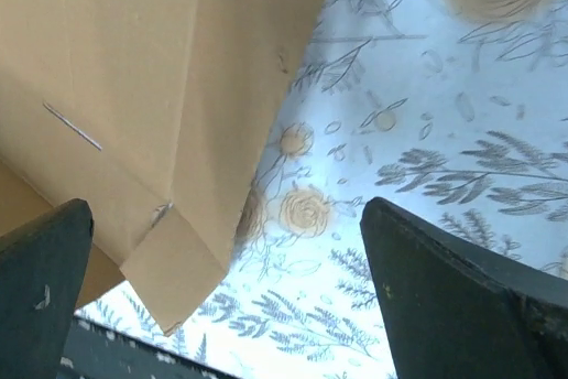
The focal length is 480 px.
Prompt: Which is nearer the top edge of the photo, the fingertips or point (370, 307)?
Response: the fingertips

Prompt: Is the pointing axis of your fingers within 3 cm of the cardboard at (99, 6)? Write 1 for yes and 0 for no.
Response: 0

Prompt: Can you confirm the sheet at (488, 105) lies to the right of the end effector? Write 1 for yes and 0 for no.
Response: 1

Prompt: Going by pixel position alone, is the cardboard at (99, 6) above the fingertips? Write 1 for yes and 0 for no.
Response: 1

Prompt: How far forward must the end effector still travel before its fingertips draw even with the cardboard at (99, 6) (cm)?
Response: 13.5

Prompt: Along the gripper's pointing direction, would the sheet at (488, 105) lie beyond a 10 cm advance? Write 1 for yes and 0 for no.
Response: 0

